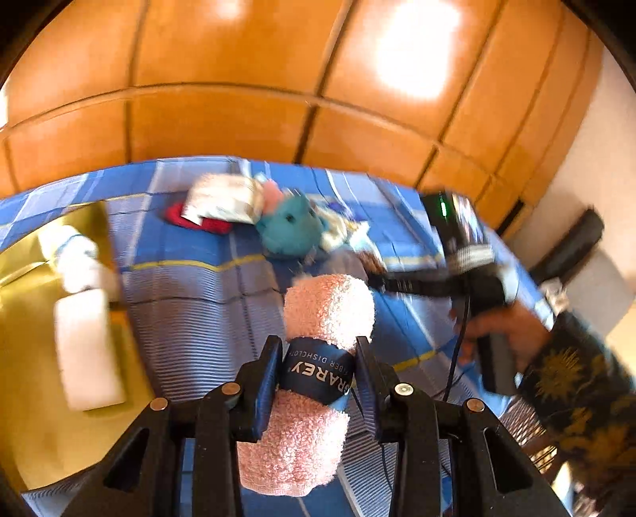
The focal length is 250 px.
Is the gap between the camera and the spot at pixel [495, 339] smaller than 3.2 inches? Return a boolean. False
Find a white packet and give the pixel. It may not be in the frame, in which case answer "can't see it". [223, 199]
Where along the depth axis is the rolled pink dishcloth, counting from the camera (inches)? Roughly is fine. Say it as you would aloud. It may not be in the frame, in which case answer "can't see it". Five inches
